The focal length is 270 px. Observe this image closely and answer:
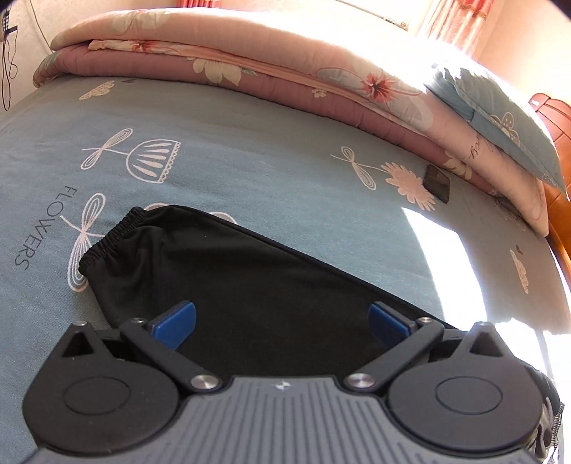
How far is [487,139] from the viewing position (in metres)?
0.53

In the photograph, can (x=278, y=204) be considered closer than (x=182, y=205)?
No

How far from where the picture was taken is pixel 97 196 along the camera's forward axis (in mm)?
288

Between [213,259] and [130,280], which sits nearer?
[130,280]

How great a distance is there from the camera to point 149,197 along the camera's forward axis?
0.31 metres

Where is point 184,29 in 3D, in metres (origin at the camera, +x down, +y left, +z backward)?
(-0.520, 0.242, -0.468)

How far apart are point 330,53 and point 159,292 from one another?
1.894ft

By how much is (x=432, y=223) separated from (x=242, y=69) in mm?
544

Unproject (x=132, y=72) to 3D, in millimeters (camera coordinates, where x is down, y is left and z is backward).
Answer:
(-445, 399, -518)

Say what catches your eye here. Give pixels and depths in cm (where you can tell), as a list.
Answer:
- blue-grey printed bedsheet (250, 168): 39.7 cm
- blue pillow (500, 118)
- gathered elastic cuff (107, 239): 24.1 cm

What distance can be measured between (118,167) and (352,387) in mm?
402

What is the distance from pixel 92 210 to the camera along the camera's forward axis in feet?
0.90

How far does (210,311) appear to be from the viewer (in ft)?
0.82

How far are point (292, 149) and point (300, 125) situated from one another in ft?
0.36

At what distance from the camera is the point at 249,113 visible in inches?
20.33

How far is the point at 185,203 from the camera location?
32.3cm

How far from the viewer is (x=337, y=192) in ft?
1.37

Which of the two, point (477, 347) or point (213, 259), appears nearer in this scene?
point (477, 347)
